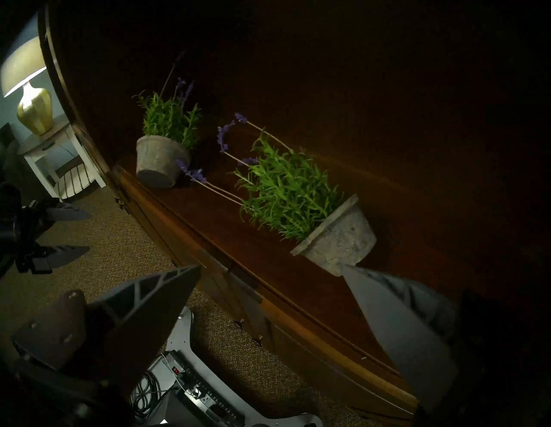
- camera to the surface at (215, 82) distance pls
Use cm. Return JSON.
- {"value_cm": 48.2}
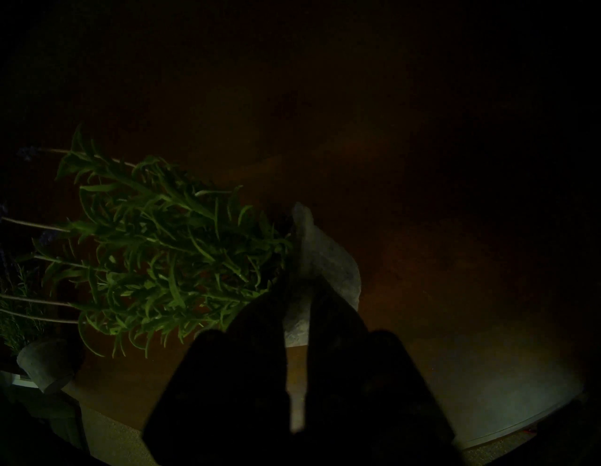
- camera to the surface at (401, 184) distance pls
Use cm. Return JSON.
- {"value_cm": 19.8}
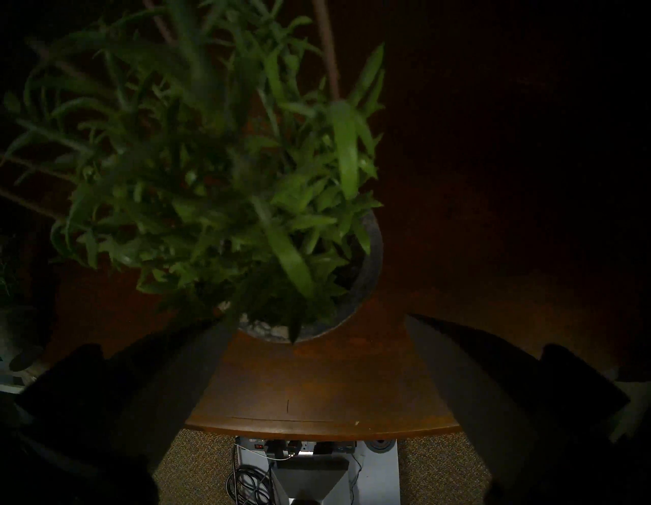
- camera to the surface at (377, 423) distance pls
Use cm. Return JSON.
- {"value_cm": 15.2}
